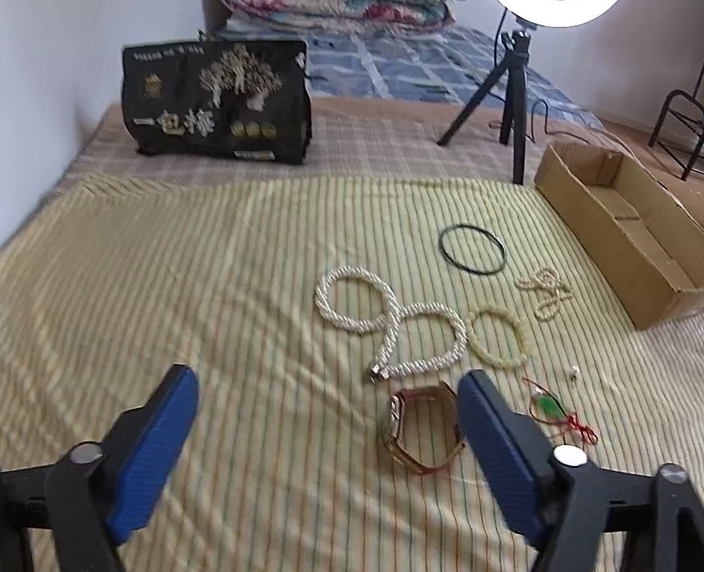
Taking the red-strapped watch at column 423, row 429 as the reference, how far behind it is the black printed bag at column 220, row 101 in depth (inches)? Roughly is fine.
6

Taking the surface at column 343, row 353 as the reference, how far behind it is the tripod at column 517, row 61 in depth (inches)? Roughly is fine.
5

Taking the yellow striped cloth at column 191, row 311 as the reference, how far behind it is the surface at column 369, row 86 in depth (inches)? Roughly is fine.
16

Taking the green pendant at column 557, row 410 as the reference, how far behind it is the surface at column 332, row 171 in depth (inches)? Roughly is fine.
7

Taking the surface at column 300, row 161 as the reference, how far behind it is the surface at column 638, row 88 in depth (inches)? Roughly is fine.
45

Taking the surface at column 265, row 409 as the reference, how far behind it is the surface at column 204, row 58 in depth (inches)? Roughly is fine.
5

